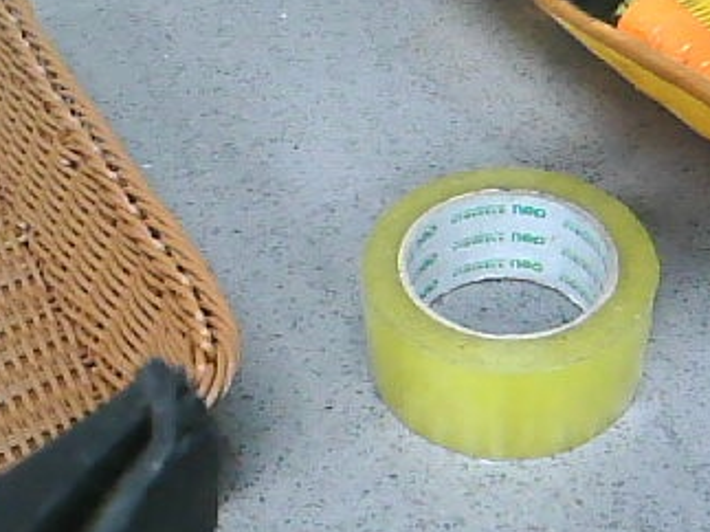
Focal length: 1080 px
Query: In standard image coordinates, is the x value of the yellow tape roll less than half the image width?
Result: no
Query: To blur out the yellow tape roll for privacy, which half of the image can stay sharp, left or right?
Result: left
